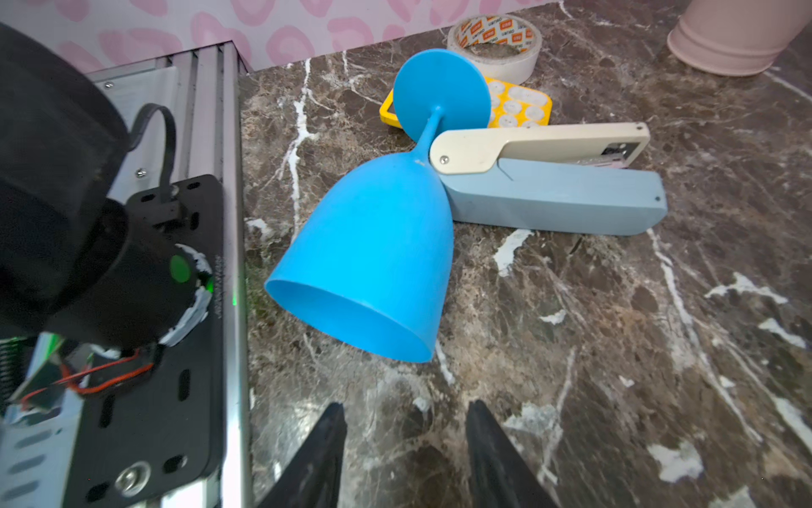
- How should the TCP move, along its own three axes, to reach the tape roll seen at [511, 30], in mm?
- The move that takes the tool tip to the tape roll seen at [511, 30], in its own frame, is 113 millimeters right, 152 millimeters up and 309 millimeters forward.
